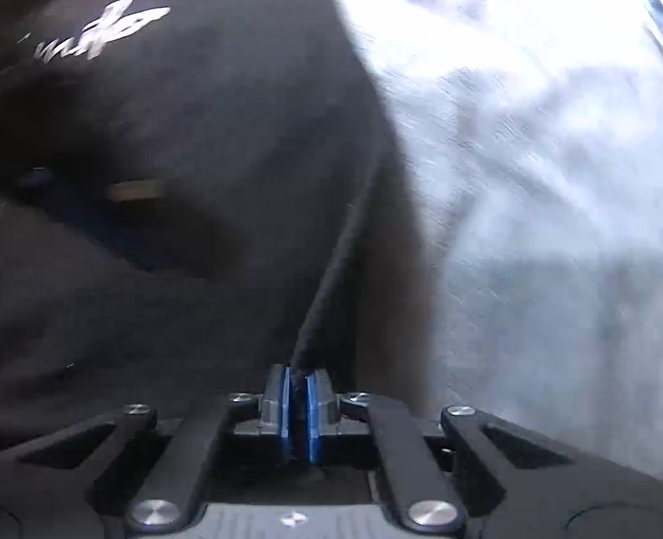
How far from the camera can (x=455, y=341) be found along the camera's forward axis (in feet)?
0.694

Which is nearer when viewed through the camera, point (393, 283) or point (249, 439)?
point (249, 439)

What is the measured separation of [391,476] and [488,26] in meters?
0.356

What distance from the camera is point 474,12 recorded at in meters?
0.331

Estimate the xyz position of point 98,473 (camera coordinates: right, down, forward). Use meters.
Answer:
(-0.036, 0.032, 0.062)

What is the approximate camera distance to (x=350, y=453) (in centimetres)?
9.5

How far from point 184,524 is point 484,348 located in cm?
18.0

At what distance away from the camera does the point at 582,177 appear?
24.8 centimetres

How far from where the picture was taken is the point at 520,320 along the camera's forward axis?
0.215 meters

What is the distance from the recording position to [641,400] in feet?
0.634

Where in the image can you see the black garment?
(160, 190)

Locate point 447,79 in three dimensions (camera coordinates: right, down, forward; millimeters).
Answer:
(79, -126, 290)

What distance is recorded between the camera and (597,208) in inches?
9.38

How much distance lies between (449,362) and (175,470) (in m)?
0.161

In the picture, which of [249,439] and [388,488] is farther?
[249,439]

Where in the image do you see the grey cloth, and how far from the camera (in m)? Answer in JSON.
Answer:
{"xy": [570, 190], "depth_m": 0.244}

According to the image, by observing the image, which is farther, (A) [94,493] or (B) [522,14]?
(B) [522,14]

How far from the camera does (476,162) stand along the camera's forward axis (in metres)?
0.256

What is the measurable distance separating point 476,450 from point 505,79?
0.284 metres
